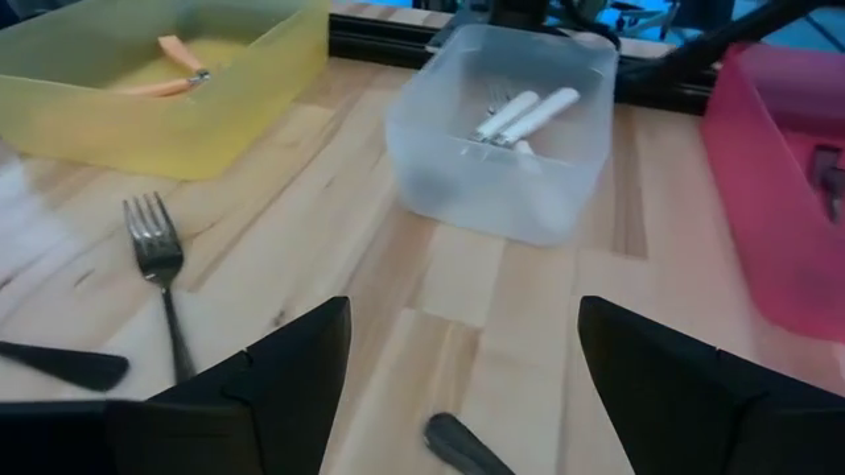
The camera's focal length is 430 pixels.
Would an on-camera flash light the dark fork handle at <89, 370> more strongly than the orange handle at <177, 52>? -> yes
Which side of the dark fork handle at <89, 370> is its near side to the gripper, right or left, as the camera sees it? -> right
Judged from the camera's view, is the sentence 'the dark fork handle at <89, 370> is not on the gripper's left' false or true? -> false
If the wrist camera were remounted upside down, on which side of the orange handle at <177, 52> would the gripper show up in its photos, right or left? -> left
If the camera moved only as far as the dark fork handle at <89, 370> is away, would it still fall short of the orange handle at <177, 52>? -> yes
If the orange handle at <177, 52> were shoved to the left across the picture, would it head toward the edge or the middle? -> the edge
